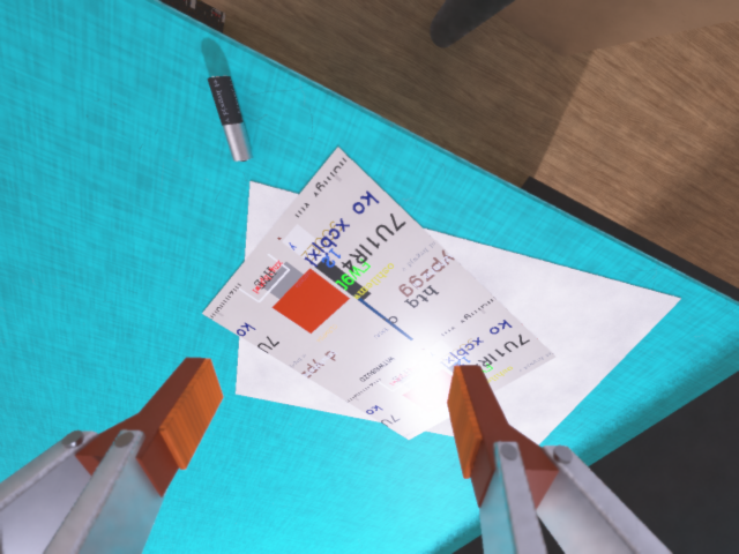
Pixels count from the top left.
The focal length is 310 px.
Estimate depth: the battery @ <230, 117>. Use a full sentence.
The depth of the battery @ <230, 117> is 20.1 centimetres.

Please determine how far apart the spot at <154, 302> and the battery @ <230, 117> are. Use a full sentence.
A straight line from the spot at <154, 302> to the battery @ <230, 117> would be 20.2 centimetres long.

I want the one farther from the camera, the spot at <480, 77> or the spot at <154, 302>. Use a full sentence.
Seen from the camera, of the spot at <480, 77> and the spot at <154, 302> the further one is the spot at <480, 77>.

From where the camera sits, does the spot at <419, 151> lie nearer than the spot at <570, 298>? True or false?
True

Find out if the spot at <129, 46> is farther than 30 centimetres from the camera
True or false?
False

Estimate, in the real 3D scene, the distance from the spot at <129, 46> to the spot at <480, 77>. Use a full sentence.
distance from the spot at <129, 46> to the spot at <480, 77> is roughly 104.1 centimetres

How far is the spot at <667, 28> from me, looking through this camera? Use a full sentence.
Measured from the camera, the spot at <667, 28> is 57.5 centimetres away.

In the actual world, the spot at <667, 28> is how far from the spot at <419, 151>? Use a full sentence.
Taking depth into account, the spot at <667, 28> and the spot at <419, 151> are 73.7 centimetres apart.

